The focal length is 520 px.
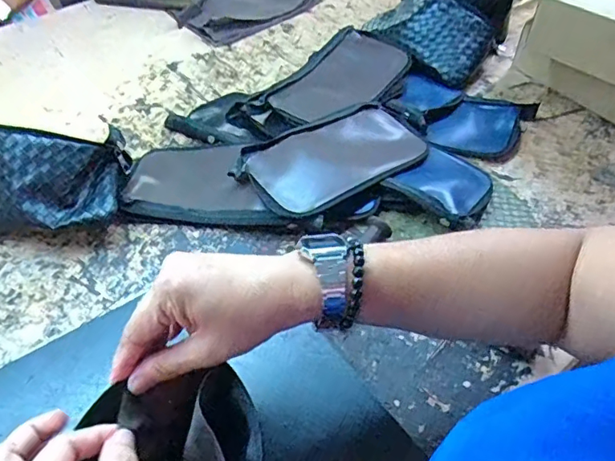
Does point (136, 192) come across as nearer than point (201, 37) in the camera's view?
Yes

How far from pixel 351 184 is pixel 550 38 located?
13.08 inches

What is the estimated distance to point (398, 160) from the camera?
2.043 ft

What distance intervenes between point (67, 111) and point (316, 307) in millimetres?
582

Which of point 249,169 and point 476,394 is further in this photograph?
point 249,169

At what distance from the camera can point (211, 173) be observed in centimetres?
63.9

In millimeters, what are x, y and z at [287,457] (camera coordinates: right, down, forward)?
(-16, 182, 419)

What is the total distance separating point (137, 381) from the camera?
0.329 metres

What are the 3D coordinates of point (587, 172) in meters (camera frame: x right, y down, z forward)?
(0.348, -0.072, 0.650)

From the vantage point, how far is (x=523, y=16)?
0.877 meters

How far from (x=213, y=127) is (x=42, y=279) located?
27.4 cm

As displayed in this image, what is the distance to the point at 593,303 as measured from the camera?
0.318 metres

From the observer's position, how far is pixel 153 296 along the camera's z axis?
0.313 meters

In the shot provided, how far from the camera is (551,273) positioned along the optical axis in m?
0.347

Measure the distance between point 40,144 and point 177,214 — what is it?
154mm

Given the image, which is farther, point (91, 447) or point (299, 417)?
point (299, 417)

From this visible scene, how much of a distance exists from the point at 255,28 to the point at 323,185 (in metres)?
0.431

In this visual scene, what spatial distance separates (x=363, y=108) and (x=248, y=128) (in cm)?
15.3

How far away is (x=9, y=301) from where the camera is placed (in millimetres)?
521

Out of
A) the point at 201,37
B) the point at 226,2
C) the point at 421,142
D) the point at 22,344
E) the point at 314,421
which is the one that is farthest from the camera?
the point at 226,2

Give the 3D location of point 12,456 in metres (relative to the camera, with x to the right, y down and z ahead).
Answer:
(-0.164, 0.125, 0.290)

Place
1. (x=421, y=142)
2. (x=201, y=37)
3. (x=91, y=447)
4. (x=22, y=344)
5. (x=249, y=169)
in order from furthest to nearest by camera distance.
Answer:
(x=201, y=37) → (x=421, y=142) → (x=249, y=169) → (x=22, y=344) → (x=91, y=447)

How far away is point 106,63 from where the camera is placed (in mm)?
839
